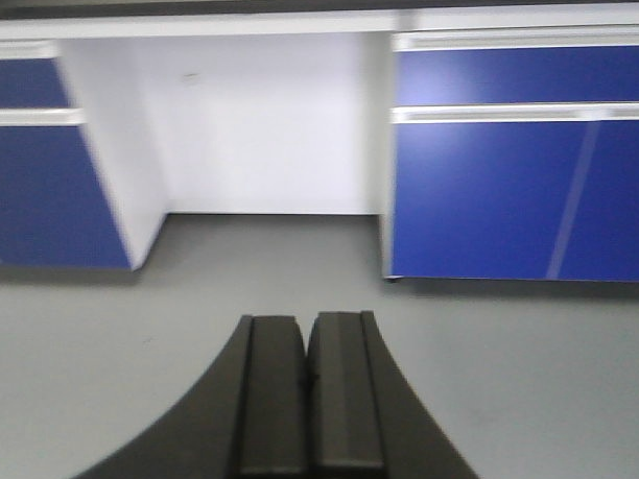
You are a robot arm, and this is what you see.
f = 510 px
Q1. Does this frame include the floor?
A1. yes

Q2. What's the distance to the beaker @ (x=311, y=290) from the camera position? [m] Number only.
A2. not in view

